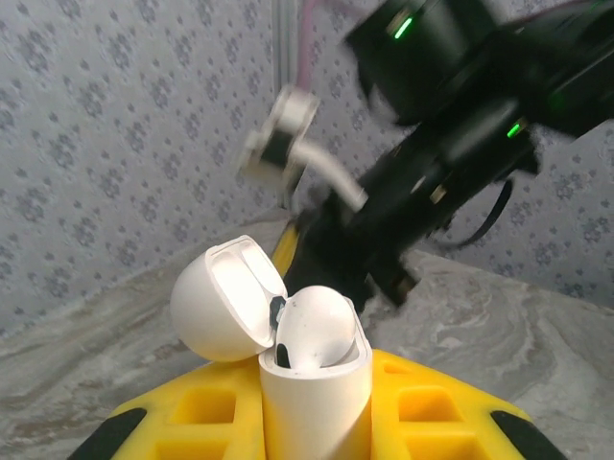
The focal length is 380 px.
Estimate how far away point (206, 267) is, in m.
0.07
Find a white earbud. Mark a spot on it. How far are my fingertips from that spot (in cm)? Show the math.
Where the fingertips would meet: pixel (312, 369), depth ≈ 9.3 cm
White earbud: pixel (317, 330), depth ≈ 6.9 cm
Forward = object depth − fingertip depth = 6.9 − 9.3 = -2.4 cm
Right of the fingertips ≈ 0.0 cm
Down from the fingertips ≈ -1.6 cm
Distance = √(forward² + right² + down²) = √((-2.4)² + 0.0² + (-1.6)²) = 2.9 cm
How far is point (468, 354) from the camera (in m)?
0.50
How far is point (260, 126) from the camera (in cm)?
87.6
